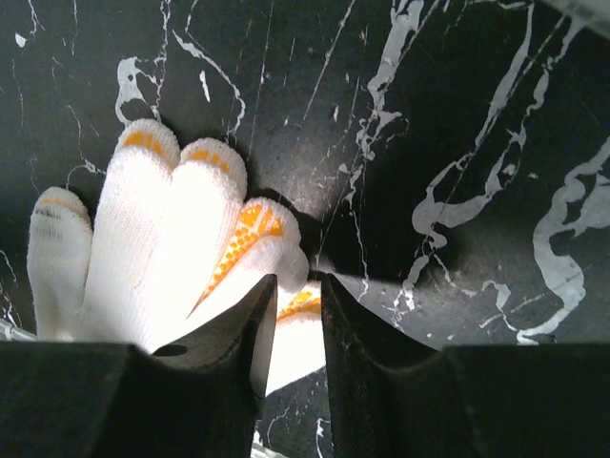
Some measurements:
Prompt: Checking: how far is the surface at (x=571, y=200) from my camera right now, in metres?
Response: 0.118 m.

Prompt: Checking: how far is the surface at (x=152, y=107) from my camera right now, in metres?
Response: 0.152 m.

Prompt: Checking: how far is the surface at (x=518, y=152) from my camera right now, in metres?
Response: 0.117 m.

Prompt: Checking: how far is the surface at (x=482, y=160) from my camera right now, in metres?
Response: 0.121 m.

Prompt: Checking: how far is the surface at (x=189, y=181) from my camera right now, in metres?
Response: 0.143 m.

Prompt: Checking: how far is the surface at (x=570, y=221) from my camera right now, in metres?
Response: 0.120 m.

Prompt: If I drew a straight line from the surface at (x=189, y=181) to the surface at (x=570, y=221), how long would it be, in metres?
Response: Approximately 0.133 m.

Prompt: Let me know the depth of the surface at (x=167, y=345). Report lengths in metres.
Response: Roughly 0.077 m from the viewpoint.

